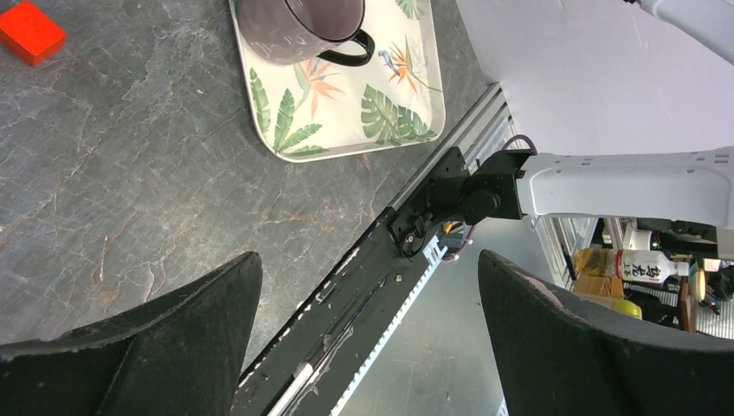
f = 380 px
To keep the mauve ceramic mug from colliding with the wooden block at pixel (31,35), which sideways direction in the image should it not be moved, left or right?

left

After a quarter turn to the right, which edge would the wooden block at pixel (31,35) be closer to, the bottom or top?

top

